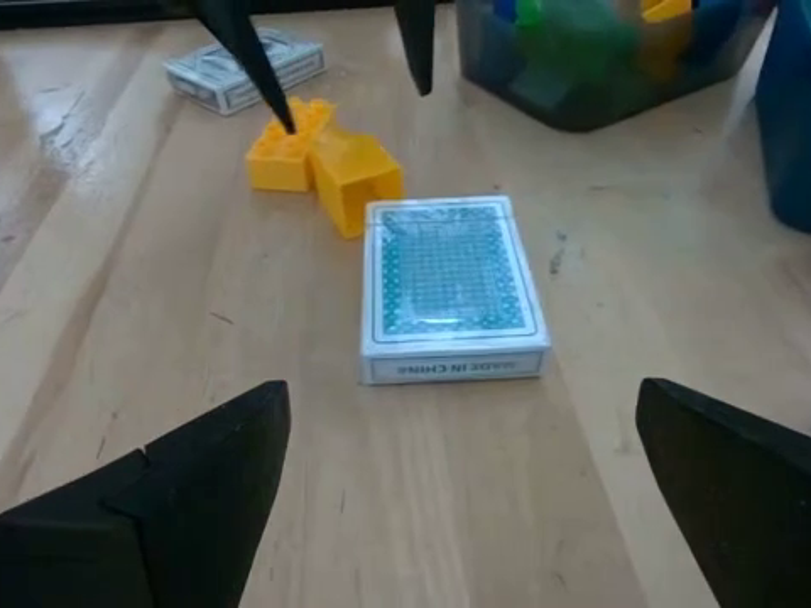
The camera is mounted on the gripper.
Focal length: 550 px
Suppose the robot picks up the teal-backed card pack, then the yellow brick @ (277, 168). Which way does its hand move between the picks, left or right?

left

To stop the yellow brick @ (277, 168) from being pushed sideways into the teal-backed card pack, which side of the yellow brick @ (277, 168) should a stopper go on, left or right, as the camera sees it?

right

